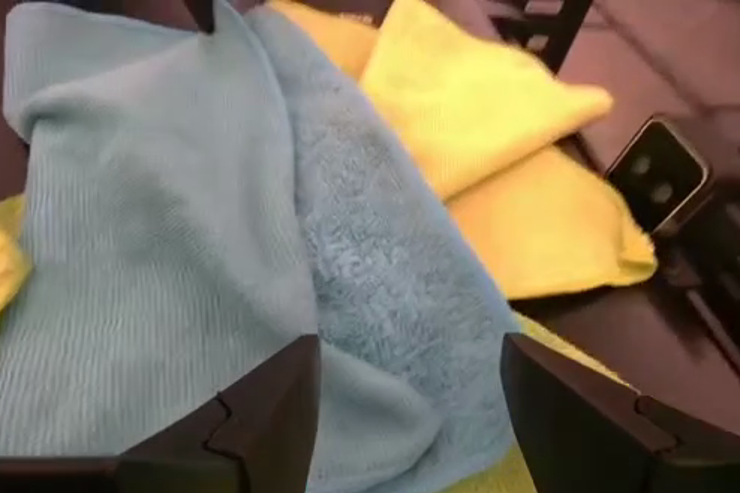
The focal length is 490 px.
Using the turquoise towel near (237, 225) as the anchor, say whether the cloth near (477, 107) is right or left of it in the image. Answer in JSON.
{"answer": "right"}
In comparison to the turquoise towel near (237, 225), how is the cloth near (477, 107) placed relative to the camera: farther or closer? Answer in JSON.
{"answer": "farther"}
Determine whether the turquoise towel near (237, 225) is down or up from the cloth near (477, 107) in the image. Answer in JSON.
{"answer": "down"}
